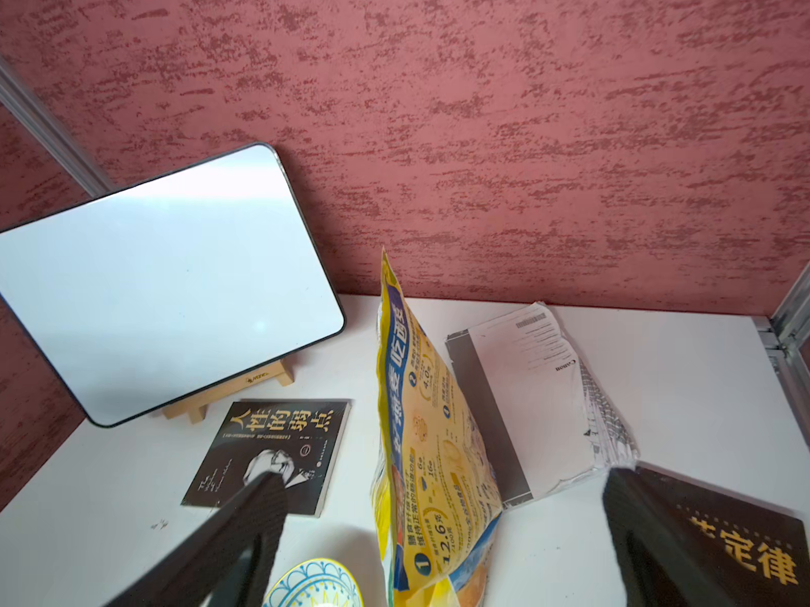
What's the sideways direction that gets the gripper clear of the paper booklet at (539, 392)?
left

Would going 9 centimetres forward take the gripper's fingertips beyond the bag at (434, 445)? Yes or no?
no

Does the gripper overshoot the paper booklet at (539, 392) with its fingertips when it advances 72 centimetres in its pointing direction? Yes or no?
yes

